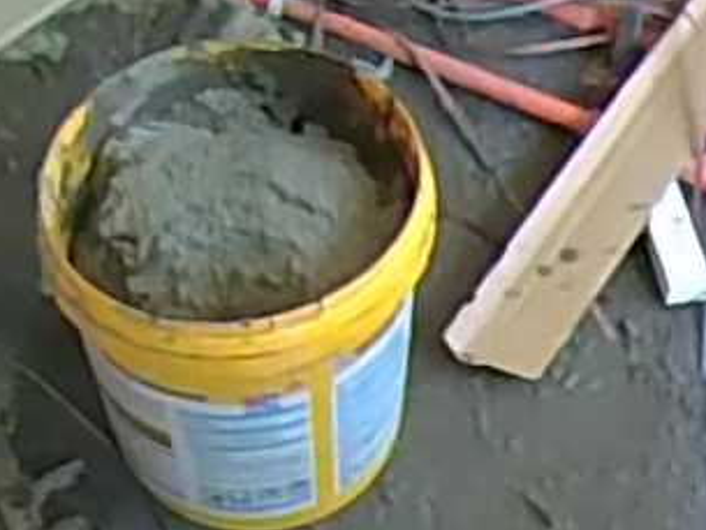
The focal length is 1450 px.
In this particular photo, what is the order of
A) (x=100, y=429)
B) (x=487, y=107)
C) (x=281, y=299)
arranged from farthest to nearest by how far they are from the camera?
(x=487, y=107) → (x=100, y=429) → (x=281, y=299)

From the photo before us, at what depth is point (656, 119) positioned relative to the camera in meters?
1.64

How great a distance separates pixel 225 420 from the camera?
46.64 inches

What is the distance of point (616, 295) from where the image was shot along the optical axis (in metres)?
1.51

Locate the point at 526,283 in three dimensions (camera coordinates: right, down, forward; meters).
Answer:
(0.175, 0.019, 1.492)

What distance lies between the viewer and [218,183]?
1.19m

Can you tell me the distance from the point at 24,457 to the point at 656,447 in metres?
0.61

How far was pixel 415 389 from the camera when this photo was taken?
1.42 metres

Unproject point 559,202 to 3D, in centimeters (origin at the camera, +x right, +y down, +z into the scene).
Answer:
(21.3, -6.5, 153.5)

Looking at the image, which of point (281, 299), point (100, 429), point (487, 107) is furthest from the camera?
point (487, 107)

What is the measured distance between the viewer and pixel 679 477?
1.39 m

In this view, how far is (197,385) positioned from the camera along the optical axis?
1111mm

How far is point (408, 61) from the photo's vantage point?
5.746 ft

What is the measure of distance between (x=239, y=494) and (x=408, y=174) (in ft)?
1.04

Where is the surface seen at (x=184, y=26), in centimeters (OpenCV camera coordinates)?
(-21.1, -29.7, 180.5)

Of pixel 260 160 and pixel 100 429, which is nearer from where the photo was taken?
pixel 260 160

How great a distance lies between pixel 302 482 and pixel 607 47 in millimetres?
762

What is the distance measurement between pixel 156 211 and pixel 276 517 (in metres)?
0.34

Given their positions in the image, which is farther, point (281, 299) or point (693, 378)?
point (693, 378)

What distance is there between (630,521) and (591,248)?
0.996ft

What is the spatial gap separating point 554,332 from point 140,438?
445mm

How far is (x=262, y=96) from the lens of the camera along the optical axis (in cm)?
129.0

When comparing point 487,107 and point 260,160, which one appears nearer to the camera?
point 260,160
